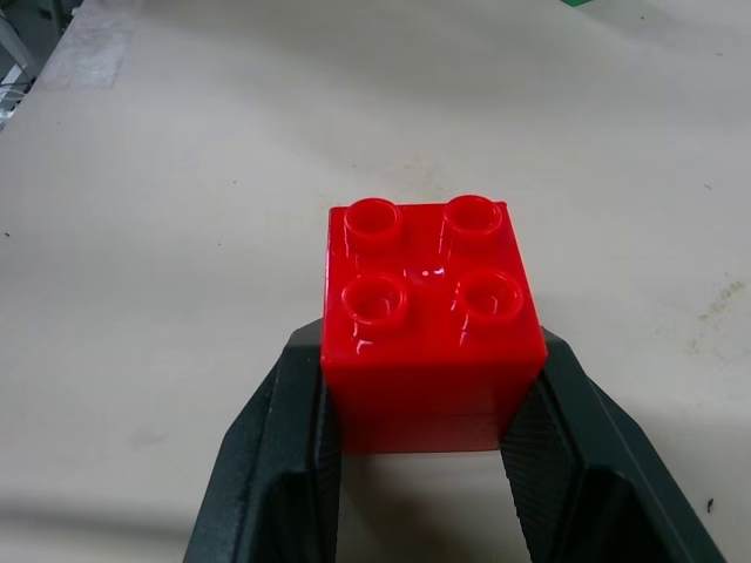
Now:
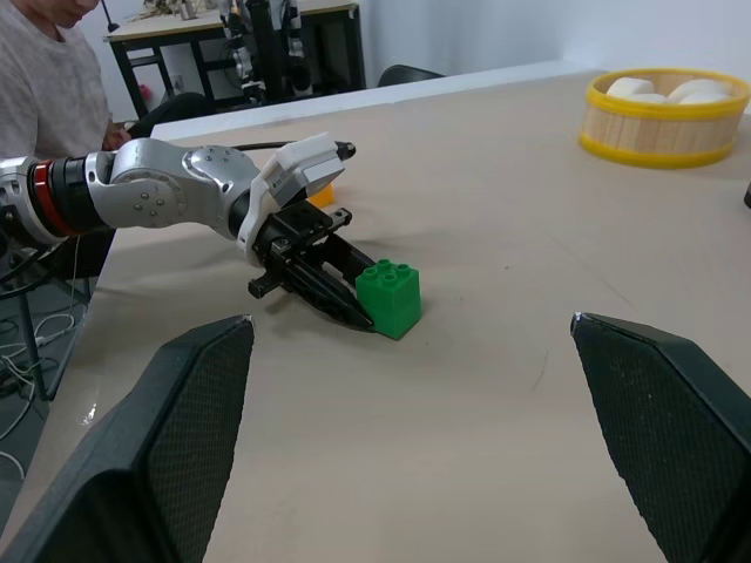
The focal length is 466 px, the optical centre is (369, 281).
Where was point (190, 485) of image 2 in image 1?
on the gripper
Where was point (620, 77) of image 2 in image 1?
out of view
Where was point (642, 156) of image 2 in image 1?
out of view
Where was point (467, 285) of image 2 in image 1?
out of view
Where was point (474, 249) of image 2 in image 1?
out of view
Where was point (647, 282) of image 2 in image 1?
out of view
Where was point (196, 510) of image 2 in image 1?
on the gripper
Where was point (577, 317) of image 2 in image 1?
on the gripper
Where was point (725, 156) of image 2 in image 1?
out of view
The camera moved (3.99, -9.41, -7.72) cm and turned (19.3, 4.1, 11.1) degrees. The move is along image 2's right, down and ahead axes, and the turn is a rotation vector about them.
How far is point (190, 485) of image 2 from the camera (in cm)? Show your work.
In image 1: it moves with the camera, so can't triangulate
Depth ≈ 6.8 cm
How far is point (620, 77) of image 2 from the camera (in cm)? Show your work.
In image 1: out of view, so can't triangulate
Depth ≈ 57.9 cm
